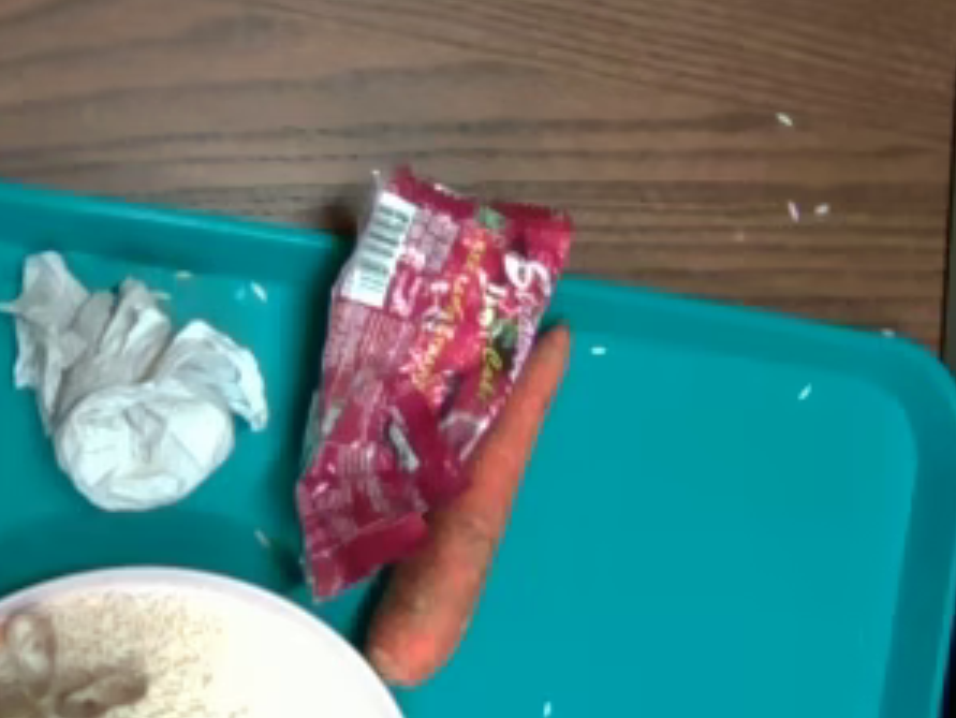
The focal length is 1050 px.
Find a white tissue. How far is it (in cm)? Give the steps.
Pixel: (143, 387)
Opposite edges: (27, 271), (209, 471)
Apparent span = √((209 - 27)² + (471 - 271)²) = 270 px
Real span ≈ 7.9 cm
Depth = focal length × real span / apparent span = 1050 × 7.9 / 270 = 30.7 cm
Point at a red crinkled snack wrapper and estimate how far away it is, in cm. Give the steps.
Pixel: (442, 294)
Opposite edges: (318, 597), (480, 201)
Apparent span = √((480 - 318)² + (597 - 201)²) = 428 px
Real span ≈ 12.8 cm
Depth = focal length × real span / apparent span = 1050 × 12.8 / 428 = 31.4 cm
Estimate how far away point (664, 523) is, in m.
0.379
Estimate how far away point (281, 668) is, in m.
0.329
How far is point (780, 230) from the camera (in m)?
0.387
